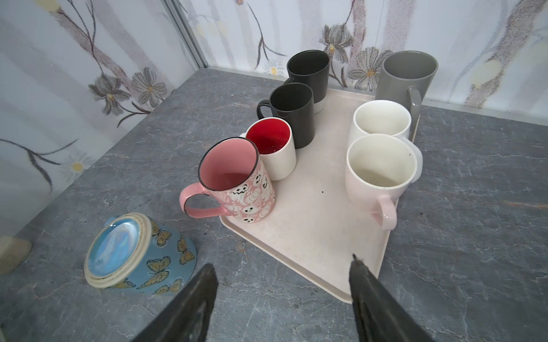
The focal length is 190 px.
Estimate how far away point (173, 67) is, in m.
0.664
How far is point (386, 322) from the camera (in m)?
0.062
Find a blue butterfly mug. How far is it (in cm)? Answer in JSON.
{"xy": [139, 258], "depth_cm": 22.7}
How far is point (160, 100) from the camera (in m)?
0.659
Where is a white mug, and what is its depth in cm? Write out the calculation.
Position in the image: (269, 132)
Edge pixels: (258, 121), (293, 170)
Span in the image = sqrt((293 - 258)^2 + (170 - 121)^2) = 60 px
True span ≈ 10.8 cm
Distance from the camera = focal length * true span / span in the image = 190 * 10.8 / 60 = 34.2 cm
